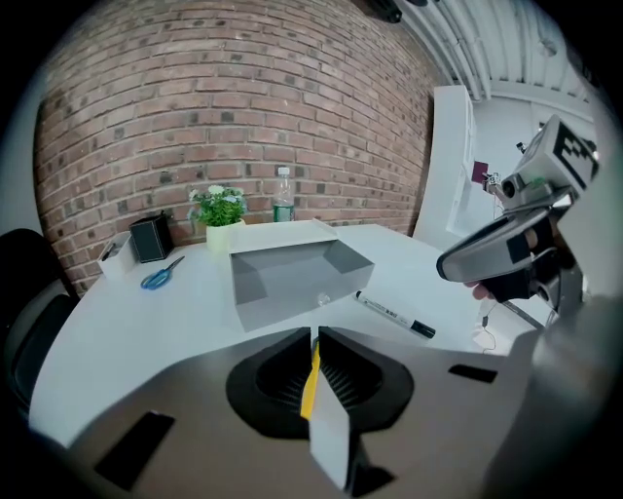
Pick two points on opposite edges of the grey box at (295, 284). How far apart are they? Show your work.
Physical size ≈ 25.0 cm
Opposite edges: (233, 292), (370, 275)
Size in pixels = √((370 - 233)² + (292 - 275)²) = 138 px
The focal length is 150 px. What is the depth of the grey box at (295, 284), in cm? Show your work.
Depth = focal length × physical size / size in pixels = 150 × 25.0 / 138 = 27.2 cm
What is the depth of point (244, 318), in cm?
16.7
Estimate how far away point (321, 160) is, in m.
0.546
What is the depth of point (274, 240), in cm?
29.5
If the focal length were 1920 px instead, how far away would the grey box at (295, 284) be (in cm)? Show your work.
Depth = focal length × physical size / size in pixels = 1920 × 25.0 / 138 = 347.8 cm
